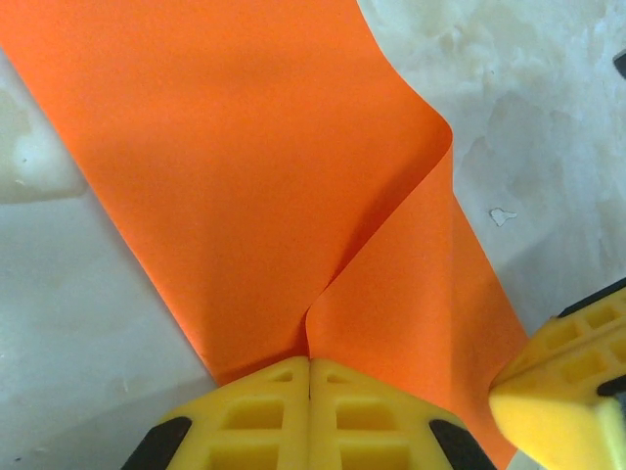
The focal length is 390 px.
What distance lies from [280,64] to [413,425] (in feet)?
0.300

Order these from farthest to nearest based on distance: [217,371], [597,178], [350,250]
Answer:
[597,178] > [350,250] > [217,371]

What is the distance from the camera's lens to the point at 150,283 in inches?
3.23

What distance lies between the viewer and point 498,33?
0.160 m

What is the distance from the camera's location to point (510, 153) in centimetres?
15.3

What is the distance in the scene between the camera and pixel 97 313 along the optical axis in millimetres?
77

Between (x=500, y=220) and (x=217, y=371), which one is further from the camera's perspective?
(x=500, y=220)

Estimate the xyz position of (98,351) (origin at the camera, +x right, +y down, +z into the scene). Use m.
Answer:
(-0.042, 0.022, 0.076)

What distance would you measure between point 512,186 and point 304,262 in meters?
0.100

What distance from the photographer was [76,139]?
7.8 centimetres

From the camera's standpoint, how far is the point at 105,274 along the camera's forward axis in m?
0.078

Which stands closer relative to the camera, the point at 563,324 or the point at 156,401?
the point at 156,401

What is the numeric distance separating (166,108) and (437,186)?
8.5 centimetres

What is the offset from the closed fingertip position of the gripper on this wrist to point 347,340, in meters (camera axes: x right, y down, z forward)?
(0.010, -0.007, 0.008)

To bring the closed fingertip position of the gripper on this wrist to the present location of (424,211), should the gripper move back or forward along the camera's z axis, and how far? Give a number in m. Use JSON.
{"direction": "forward", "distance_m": 0.026}

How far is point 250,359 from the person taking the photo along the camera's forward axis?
0.090 m

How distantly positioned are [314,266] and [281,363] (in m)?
0.027

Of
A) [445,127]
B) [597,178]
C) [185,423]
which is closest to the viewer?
[185,423]

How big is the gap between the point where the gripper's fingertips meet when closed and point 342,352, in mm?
12

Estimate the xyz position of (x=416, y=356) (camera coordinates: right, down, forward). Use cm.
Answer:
(3.1, 3.4, 10.9)

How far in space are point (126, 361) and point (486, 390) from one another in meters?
0.110

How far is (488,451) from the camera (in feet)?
0.401

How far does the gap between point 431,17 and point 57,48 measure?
4.82 inches

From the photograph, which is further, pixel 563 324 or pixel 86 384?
pixel 563 324

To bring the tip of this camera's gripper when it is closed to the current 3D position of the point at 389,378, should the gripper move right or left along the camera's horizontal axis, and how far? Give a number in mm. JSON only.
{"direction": "right", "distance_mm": 22}

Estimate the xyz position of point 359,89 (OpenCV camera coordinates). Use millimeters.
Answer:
(16, -45, 117)

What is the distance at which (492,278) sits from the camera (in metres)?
0.137
